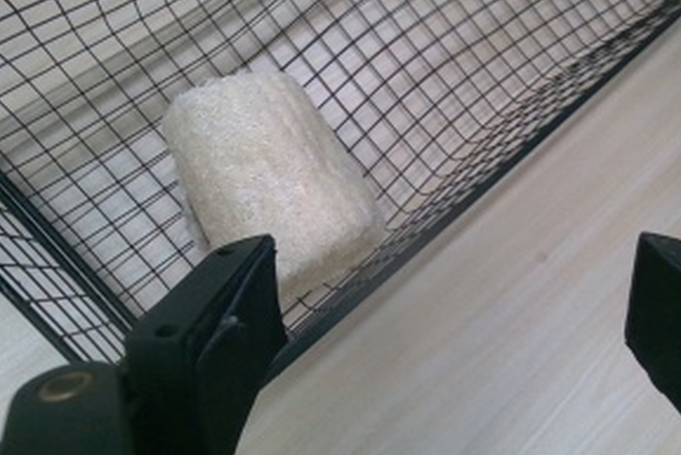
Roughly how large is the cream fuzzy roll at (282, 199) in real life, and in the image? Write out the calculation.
Real size ≈ 8.0 cm
Endpoints: (216, 81), (326, 279)
Size in pixels = √((326 − 216)² + (279 − 81)²) = 227 px
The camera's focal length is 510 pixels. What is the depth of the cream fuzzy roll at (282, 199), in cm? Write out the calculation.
Depth = focal length × real size / size in pixels = 510 × 8.0 / 227 = 18.0 cm
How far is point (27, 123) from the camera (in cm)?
20.5
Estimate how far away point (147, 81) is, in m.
0.224
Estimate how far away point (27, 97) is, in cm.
20.8
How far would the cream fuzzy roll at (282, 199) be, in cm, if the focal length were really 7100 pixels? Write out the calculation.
Depth = focal length × real size / size in pixels = 7100 × 8.0 / 227 = 250.2 cm
